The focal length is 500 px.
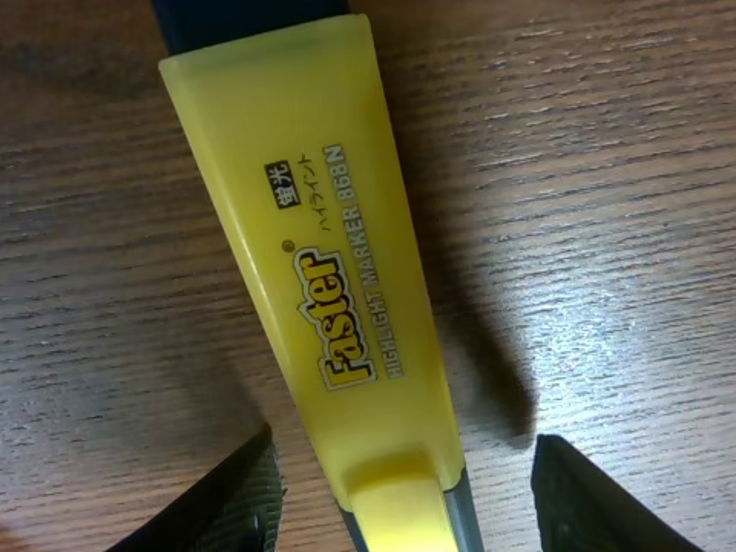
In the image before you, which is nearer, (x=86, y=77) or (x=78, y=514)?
(x=86, y=77)

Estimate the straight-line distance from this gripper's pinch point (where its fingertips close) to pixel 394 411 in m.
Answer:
0.02

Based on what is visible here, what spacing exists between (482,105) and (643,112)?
0.03 metres

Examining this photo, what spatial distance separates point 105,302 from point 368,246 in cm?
4.7

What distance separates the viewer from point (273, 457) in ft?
0.30

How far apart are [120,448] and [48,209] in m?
0.05

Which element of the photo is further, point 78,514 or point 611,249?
point 78,514

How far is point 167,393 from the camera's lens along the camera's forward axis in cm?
9.3

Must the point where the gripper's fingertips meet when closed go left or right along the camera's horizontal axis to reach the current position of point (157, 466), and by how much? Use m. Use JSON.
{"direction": "left", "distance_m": 0.048}

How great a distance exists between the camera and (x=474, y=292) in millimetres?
86

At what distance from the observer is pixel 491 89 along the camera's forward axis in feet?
0.24

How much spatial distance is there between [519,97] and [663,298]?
47 millimetres

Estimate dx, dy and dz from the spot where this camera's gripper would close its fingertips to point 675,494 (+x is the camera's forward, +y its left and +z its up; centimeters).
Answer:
(1.3, -6.2, -1.5)

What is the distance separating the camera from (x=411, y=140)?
76 mm

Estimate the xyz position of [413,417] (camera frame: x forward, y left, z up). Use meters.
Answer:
(0.080, -0.007, -0.023)

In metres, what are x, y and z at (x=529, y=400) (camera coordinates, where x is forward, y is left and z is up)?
(0.096, -0.032, -0.025)

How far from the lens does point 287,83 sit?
0.06 m

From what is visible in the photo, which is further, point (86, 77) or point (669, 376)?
point (669, 376)

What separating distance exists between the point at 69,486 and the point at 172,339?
0.04 meters

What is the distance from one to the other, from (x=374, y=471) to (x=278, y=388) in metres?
0.02

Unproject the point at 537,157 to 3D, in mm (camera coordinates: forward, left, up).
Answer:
(77, -27, 19)

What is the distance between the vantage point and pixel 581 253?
84 mm

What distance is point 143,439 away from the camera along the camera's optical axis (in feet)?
0.32

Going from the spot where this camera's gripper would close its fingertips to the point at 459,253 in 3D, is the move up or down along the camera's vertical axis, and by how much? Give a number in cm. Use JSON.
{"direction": "up", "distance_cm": 3.8}

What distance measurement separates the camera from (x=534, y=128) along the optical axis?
75 millimetres
